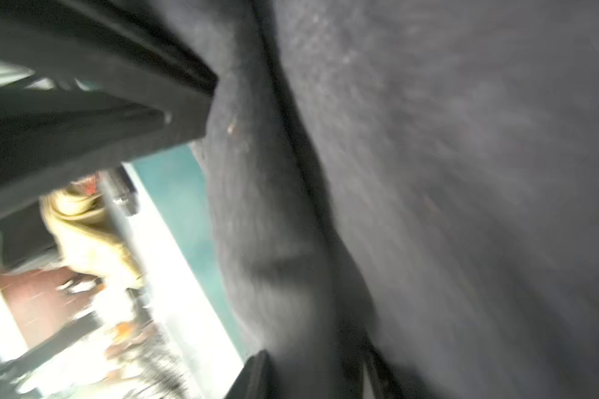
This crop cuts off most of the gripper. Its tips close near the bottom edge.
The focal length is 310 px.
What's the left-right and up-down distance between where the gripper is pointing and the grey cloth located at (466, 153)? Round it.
right: 3 centimetres; up: 7 centimetres

